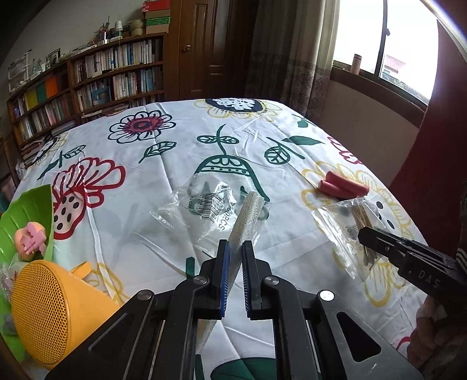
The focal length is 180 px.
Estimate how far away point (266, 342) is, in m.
0.108
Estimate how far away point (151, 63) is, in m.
0.986
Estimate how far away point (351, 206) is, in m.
0.167
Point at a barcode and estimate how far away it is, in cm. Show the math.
Pixel: (208, 207)
Edge pixels: (197, 200), (220, 210)
Size in the image = √((220 - 197)² + (210 - 200)²) = 25 px
Real size ≈ 2.7 cm
Depth = focal length · real size / size in the image = 180 · 2.7 / 25 = 19.4 cm
